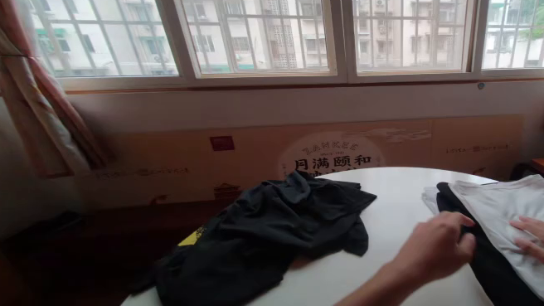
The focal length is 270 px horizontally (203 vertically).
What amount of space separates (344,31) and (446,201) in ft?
3.793

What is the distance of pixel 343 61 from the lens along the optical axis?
124.8 centimetres

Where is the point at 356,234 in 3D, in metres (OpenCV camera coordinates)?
(0.153, 0.201, 0.496)

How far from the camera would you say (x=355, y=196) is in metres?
0.593

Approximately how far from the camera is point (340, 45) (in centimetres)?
120.8

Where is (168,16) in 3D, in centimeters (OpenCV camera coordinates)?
(-41.8, -78.1, 130.4)

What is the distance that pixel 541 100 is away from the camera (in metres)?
1.111

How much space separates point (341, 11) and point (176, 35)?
2.433ft

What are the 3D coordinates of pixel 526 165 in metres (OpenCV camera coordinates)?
(1.347, 0.126, 1.092)

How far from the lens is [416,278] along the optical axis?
0.282 m

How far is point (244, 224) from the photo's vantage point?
58.4 cm

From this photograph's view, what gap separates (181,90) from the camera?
1497mm

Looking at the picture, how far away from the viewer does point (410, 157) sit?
1.426 meters

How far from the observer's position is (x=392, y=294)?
28.2 cm
